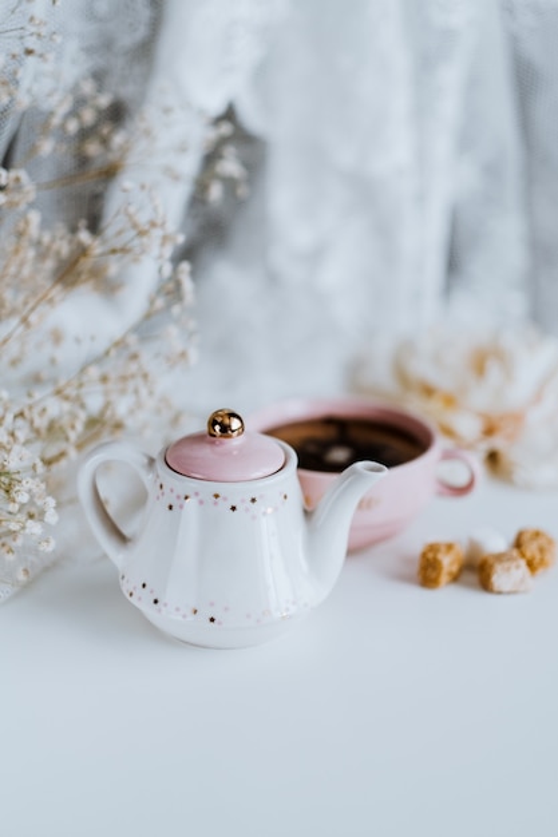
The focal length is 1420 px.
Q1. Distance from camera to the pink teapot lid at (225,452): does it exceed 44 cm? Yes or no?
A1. yes

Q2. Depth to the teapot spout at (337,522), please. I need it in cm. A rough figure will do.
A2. approx. 79 cm

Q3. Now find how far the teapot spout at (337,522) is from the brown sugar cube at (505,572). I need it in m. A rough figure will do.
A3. approx. 0.13 m

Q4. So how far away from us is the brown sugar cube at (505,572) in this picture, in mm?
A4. approx. 858 mm

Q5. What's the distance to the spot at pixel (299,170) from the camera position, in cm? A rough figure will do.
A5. approx. 117 cm

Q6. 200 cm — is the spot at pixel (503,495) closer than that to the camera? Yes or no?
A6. yes

